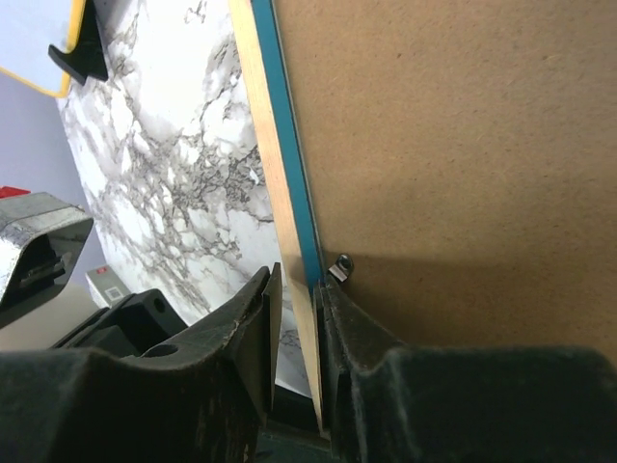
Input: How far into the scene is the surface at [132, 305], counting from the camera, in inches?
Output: 7.0 in.
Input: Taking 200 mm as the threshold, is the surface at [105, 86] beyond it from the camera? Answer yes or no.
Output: Yes
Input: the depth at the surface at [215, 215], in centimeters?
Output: 24.1 cm or so.
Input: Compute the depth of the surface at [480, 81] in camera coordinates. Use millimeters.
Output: Its depth is about 88 mm.
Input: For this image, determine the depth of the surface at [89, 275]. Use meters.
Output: Approximately 0.548 m.
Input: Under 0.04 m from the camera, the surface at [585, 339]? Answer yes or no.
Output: No
